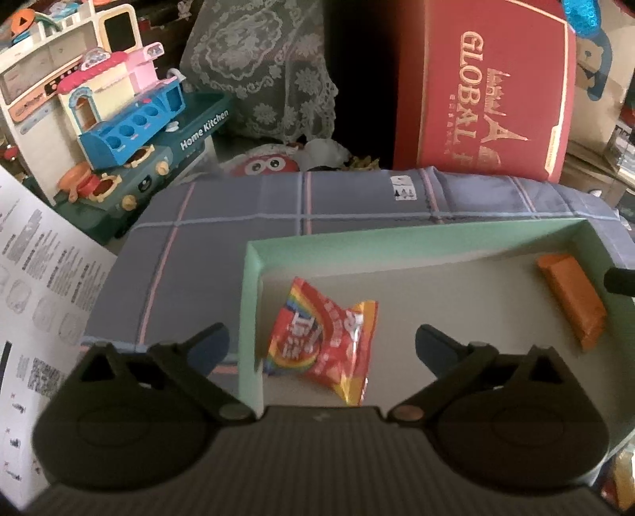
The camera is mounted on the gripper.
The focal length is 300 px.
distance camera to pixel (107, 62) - 41.8 centimetres
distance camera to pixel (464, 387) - 6.7 centimetres
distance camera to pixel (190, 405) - 5.8 centimetres
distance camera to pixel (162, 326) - 24.8 centimetres
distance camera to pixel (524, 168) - 42.0 centimetres
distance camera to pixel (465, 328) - 23.3 centimetres
